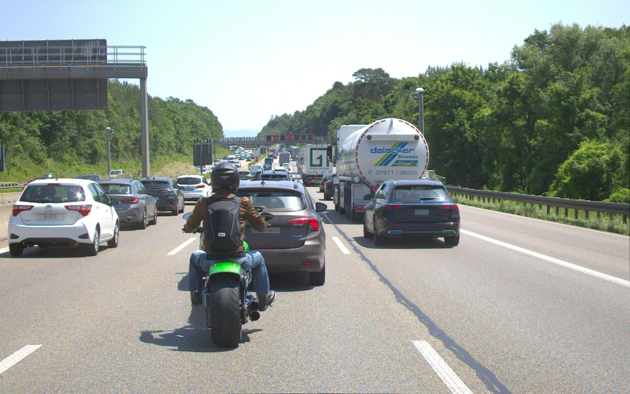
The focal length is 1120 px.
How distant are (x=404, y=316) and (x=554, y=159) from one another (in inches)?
2667

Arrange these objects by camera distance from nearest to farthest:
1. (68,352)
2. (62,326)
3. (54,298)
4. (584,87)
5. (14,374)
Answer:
1. (14,374)
2. (68,352)
3. (62,326)
4. (54,298)
5. (584,87)

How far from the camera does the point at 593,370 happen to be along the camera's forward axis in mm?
8986

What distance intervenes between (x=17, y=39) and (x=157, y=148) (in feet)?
33.7

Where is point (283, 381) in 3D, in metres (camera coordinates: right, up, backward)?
(-0.22, -1.40, -8.44)

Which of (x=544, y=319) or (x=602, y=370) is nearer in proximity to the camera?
(x=602, y=370)

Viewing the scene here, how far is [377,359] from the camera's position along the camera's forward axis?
31.3ft

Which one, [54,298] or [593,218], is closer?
[54,298]

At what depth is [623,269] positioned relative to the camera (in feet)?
62.5

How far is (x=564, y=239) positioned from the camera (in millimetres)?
27222

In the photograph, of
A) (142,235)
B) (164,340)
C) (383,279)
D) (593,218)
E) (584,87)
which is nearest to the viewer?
(164,340)

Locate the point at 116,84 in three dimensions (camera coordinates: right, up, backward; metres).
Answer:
(-11.33, 6.20, -64.75)

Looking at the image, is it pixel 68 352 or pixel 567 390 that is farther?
pixel 68 352

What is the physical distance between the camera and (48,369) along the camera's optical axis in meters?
8.99

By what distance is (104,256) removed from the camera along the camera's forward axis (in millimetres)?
21462

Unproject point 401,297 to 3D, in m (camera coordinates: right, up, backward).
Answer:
(1.13, -1.34, -14.45)

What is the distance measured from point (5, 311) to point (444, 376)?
20.0ft

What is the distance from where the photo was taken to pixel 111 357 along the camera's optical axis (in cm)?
964

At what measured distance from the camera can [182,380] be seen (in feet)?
28.3

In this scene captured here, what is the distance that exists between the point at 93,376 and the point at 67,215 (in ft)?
42.8

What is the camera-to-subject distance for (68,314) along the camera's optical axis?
12517 mm

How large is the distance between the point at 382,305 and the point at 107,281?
4889 millimetres

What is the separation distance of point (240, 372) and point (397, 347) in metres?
1.76
